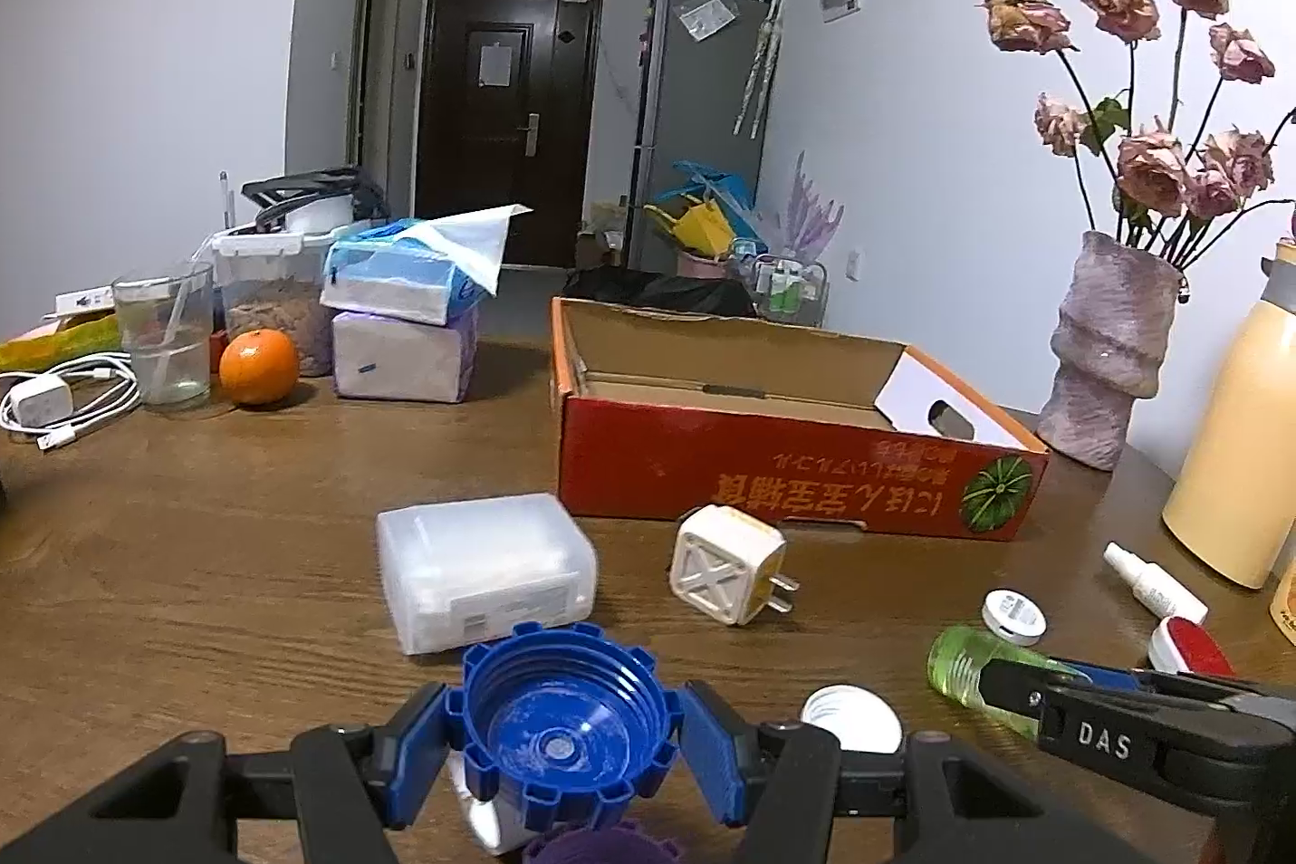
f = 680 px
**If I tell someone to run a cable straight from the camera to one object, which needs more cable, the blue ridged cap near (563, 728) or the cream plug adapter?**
The cream plug adapter.

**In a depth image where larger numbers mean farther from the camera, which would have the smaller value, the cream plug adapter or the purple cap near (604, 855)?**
The purple cap.

